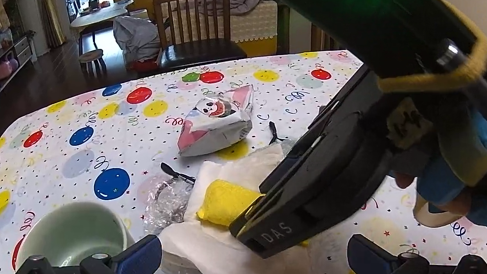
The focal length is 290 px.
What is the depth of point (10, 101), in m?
2.171
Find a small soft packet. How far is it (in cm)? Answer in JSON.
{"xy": [220, 121], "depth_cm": 28.6}
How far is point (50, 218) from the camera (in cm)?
16.3
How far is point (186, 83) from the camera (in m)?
0.451
